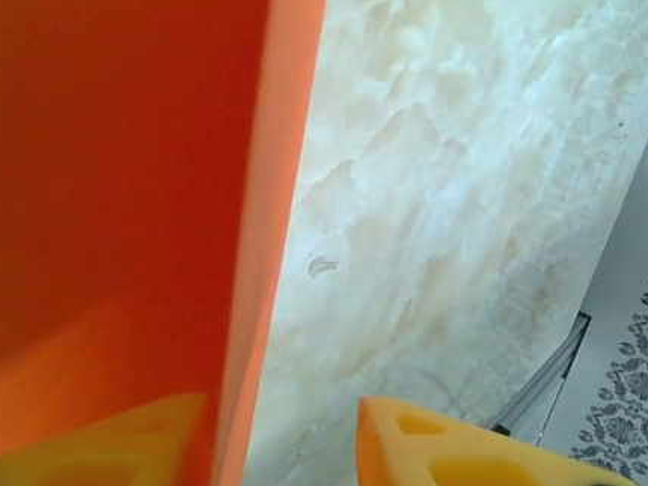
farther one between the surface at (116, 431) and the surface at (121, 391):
The surface at (121, 391)
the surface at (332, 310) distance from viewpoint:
18.3 centimeters
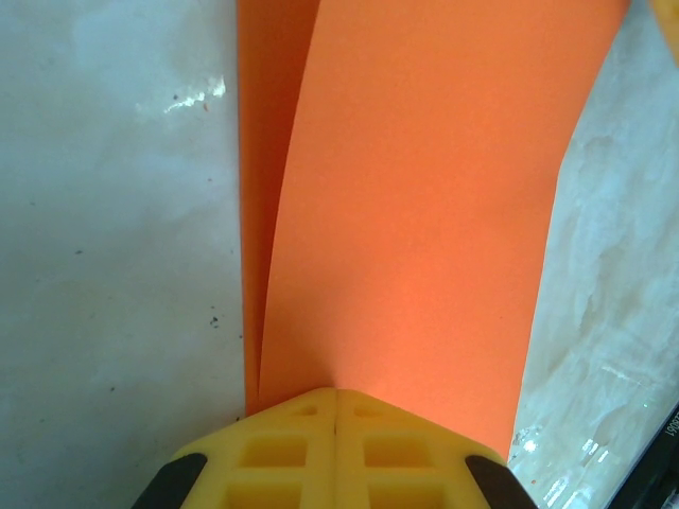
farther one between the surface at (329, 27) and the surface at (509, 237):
The surface at (509, 237)
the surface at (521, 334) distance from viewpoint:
13.5 centimeters
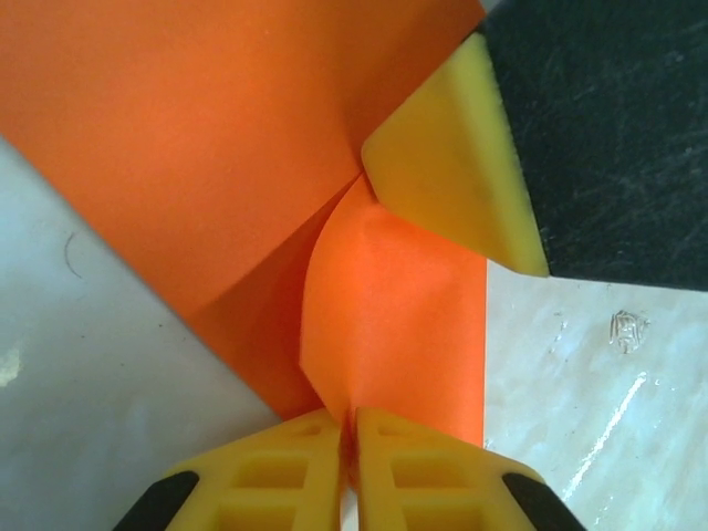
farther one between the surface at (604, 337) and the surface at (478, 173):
The surface at (604, 337)
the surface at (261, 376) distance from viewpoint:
8.6 centimeters
